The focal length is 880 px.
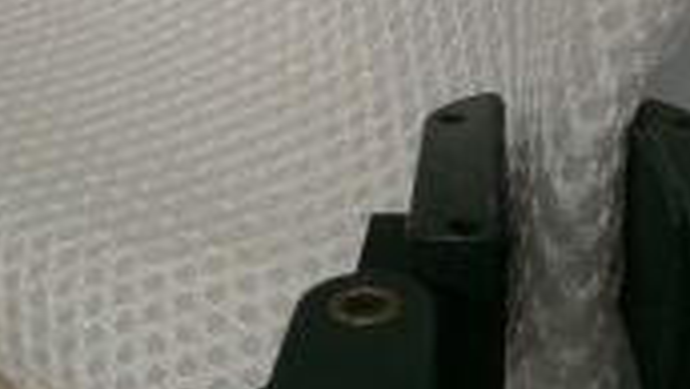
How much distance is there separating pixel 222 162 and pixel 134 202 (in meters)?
0.014

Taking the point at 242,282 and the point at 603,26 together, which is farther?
the point at 242,282

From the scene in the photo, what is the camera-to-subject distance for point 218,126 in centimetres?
15.1

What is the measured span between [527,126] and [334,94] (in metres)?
0.047

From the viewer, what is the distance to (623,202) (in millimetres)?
91

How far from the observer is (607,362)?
3.57 inches

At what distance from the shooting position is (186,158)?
0.482 feet

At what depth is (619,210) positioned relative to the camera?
0.300 feet

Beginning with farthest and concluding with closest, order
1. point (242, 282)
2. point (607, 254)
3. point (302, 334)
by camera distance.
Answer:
point (242, 282) > point (607, 254) > point (302, 334)

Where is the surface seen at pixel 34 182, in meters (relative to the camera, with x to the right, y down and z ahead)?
(-0.050, -0.002, 0.152)

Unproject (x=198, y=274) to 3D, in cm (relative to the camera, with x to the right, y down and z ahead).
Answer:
(-1.9, 1.1, 12.4)

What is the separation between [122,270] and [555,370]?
0.214ft

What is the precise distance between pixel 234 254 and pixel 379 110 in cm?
3.2

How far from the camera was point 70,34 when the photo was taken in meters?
0.180

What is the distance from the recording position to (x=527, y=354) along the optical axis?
92 mm

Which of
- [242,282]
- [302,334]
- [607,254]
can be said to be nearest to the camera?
[302,334]

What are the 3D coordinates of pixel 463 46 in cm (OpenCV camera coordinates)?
(1.8, -2.3, 13.2)

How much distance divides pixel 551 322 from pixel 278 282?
0.134ft

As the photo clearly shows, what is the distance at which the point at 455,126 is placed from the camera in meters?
0.098

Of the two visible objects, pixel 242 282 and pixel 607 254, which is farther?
pixel 242 282

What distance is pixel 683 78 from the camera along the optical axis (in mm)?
124
